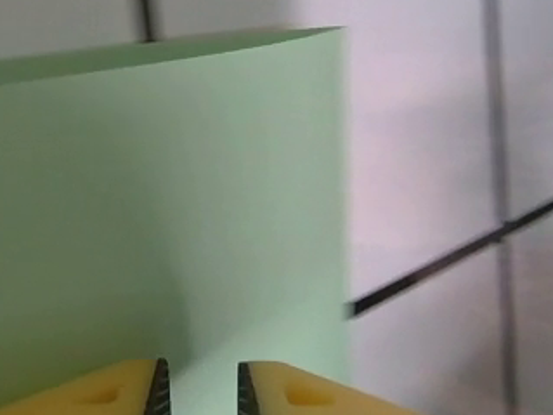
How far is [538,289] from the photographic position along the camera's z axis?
0.207m

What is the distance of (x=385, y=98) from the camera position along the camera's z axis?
151mm

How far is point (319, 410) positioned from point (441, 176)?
101 millimetres

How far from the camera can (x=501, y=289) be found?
193 mm

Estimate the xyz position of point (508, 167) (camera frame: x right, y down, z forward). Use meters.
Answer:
(0.060, -0.011, 0.188)

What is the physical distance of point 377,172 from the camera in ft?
0.501

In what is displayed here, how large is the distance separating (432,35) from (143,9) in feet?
0.253

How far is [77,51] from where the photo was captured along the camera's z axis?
0.101m

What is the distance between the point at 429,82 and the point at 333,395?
0.097m

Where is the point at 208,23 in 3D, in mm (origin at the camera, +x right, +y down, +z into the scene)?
(-12, -32, 117)

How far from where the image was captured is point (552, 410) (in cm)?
22.1

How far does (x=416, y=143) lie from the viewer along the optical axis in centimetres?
16.1

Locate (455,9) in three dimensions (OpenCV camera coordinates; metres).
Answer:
(0.042, -0.047, 0.164)

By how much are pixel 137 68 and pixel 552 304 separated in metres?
0.162

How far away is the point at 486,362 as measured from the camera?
19.2 cm

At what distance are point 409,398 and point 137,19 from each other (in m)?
0.112

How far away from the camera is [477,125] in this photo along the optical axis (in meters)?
0.176
